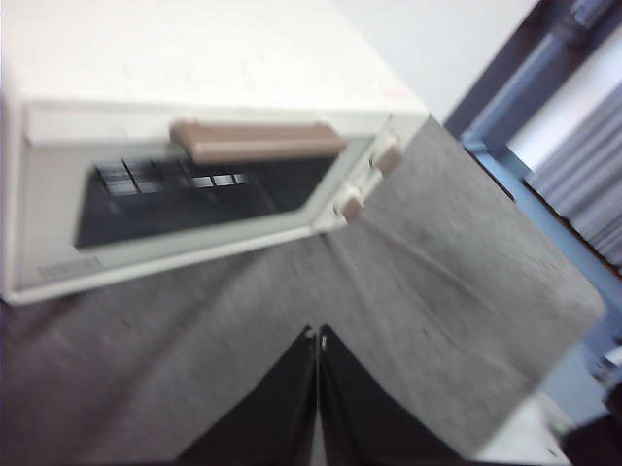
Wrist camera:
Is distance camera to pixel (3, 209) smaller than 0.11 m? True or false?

False

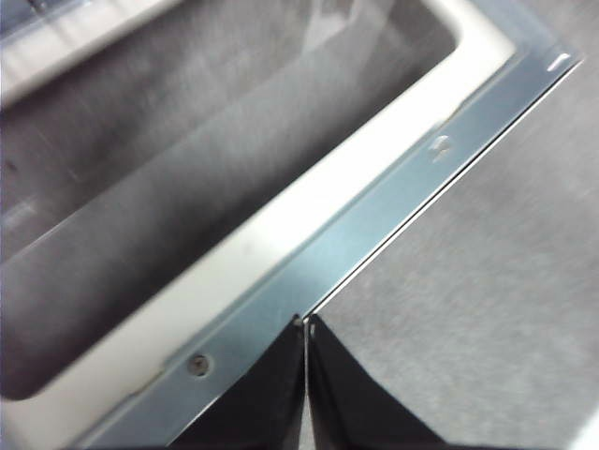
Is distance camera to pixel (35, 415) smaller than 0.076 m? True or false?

False

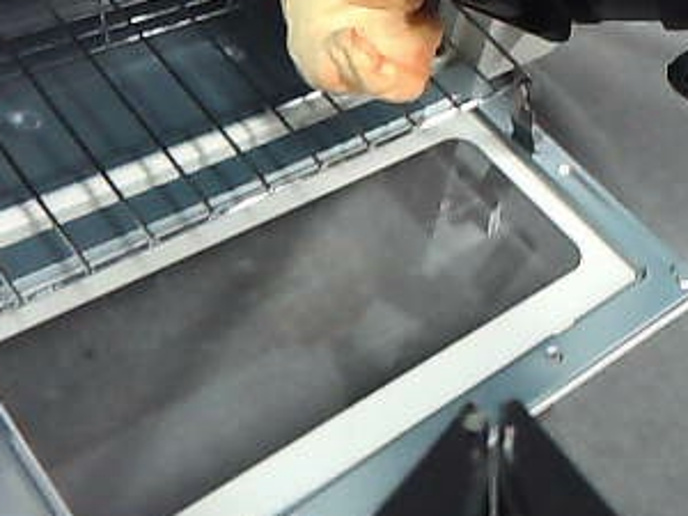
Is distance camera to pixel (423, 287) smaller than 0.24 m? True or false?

False

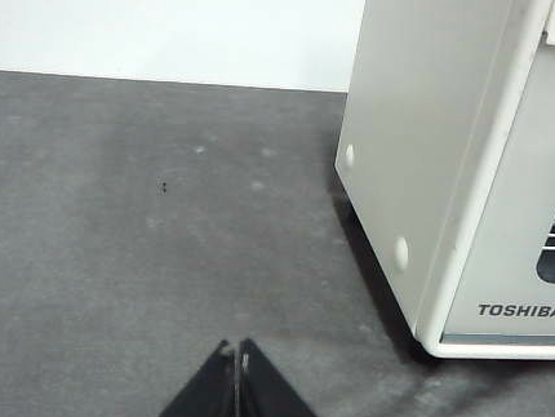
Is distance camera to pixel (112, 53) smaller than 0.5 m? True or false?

False

